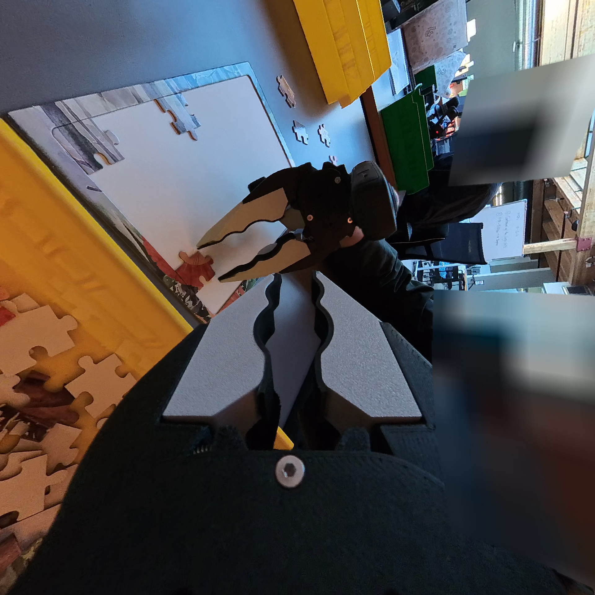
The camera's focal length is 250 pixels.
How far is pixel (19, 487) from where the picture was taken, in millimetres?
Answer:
roughly 146 millimetres
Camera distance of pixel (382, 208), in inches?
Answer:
roughly 6.7 inches
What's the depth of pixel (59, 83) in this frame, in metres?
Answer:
roughly 0.178 metres
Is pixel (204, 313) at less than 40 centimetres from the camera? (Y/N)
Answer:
Y
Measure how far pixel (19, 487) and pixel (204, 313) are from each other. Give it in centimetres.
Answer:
roughly 16.2 centimetres
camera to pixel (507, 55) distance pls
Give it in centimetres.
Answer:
roughly 436.1 centimetres
